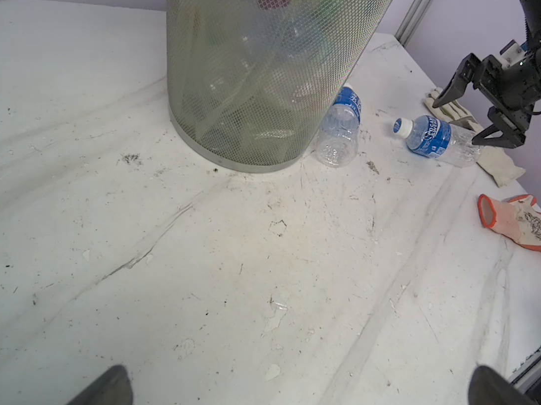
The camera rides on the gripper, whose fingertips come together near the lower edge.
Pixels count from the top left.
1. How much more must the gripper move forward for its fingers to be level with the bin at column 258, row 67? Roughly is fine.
29 centimetres
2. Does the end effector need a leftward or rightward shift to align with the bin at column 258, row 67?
left
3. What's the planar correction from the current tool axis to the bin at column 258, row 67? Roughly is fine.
4 centimetres left, 4 centimetres up
